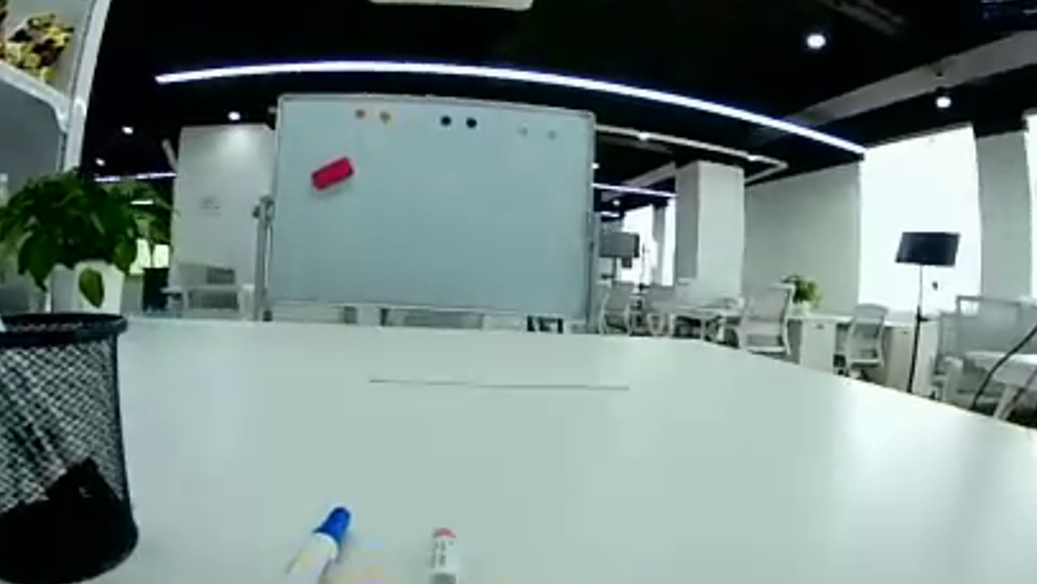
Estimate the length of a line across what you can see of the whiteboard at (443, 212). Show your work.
Real span ≈ 88.6 cm
Endpoints: (272, 203), (595, 221)
Span in the image = √((595 − 272)² + (221 − 203)²) = 324 px
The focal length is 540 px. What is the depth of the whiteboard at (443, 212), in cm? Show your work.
Distance from the camera = focal length × real span / span in the image = 540 × 88.6 / 324 = 147.7 cm
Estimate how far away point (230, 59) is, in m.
4.080
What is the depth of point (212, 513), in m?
0.234
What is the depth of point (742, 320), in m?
3.444
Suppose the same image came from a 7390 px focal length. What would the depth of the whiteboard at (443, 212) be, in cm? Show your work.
Distance from the camera = focal length × real span / span in the image = 7390 × 88.6 / 324 = 2020.8 cm
